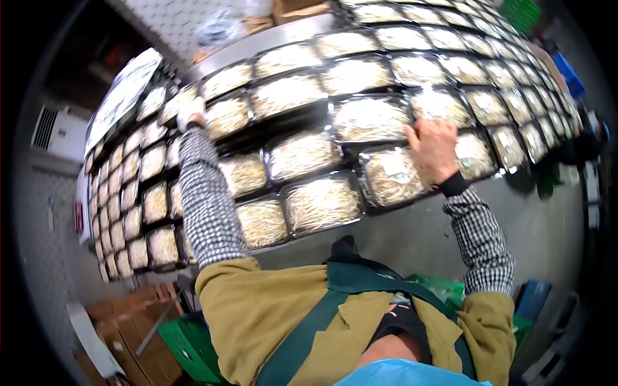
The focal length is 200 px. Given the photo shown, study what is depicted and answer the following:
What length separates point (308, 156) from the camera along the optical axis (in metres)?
0.458

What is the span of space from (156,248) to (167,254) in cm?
6.5

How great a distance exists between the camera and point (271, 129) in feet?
1.581

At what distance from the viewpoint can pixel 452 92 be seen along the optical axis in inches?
15.17

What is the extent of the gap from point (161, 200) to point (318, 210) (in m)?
0.500

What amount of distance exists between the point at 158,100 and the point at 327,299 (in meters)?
0.790

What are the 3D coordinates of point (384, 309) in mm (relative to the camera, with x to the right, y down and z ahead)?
(84, 147, 217)

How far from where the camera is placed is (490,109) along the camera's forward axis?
1.161ft

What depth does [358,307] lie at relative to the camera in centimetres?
21.4

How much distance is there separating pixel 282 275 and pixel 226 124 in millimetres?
361

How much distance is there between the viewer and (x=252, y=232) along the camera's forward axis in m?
0.453

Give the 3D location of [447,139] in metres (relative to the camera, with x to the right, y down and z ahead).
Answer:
(0.235, -0.104, 0.302)

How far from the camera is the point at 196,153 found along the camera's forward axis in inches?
12.46

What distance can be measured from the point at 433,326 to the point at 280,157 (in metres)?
0.447

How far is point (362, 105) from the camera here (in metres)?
0.400

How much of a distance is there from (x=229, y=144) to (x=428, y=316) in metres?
0.567

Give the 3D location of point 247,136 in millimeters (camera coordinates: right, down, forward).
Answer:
(-195, -159, 496)

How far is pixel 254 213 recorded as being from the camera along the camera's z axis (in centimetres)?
45.7
